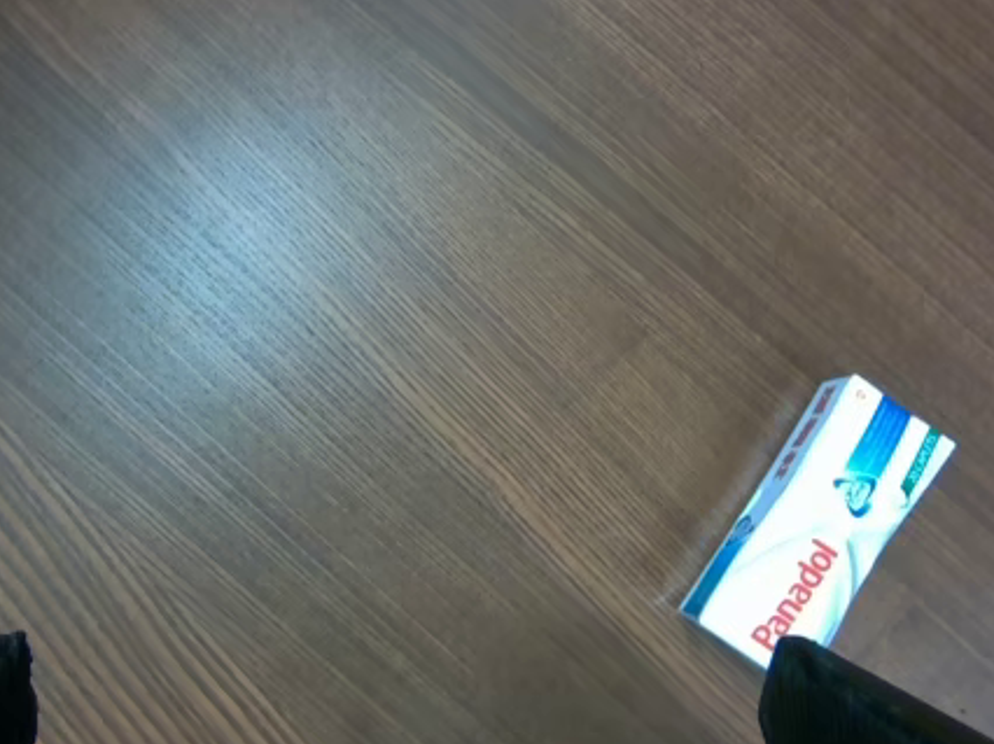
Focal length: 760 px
Am I, at my fingertips, closer than 100 mm to the white Panadol box at <864, 453>? Answer yes or no. No
